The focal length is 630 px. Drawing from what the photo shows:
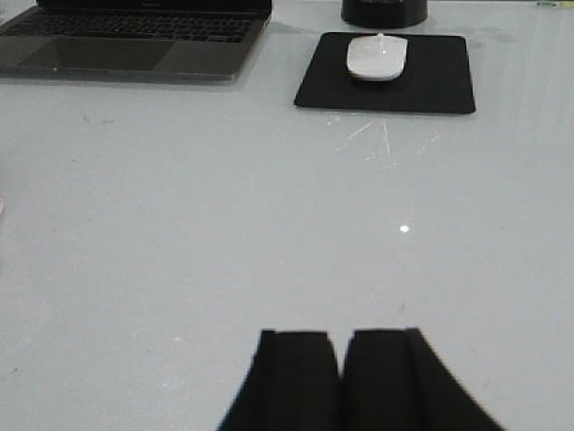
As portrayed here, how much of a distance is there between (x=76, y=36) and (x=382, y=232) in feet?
1.565

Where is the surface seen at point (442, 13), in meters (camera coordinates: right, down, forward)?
(0.197, -0.256, 0.788)

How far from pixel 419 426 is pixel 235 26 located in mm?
703

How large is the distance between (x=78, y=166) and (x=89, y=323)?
0.594 ft

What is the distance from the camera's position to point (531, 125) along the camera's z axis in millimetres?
525

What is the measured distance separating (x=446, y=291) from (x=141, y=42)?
1.574 feet

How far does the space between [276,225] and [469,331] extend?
14.7 centimetres

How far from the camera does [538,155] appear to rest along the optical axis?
481mm

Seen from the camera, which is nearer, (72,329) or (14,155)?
(72,329)

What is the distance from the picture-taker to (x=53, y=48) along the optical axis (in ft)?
2.262

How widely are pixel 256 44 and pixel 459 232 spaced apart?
15.19 inches

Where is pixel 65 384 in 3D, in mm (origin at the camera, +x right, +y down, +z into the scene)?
(-107, 82, 318)

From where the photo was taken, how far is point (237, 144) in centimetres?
51.6

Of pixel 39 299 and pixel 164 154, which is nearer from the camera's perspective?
pixel 39 299

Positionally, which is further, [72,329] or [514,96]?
[514,96]

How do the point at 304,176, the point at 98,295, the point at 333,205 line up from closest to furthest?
the point at 98,295 → the point at 333,205 → the point at 304,176

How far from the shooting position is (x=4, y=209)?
449mm

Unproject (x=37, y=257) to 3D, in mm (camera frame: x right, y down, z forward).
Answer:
(-153, 26, 403)

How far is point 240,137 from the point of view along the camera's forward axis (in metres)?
0.526

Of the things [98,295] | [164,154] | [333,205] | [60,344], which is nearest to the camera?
[60,344]

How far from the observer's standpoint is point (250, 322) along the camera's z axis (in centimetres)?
34.6

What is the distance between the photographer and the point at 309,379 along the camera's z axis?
98 millimetres

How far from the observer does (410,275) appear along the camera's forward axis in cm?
37.1
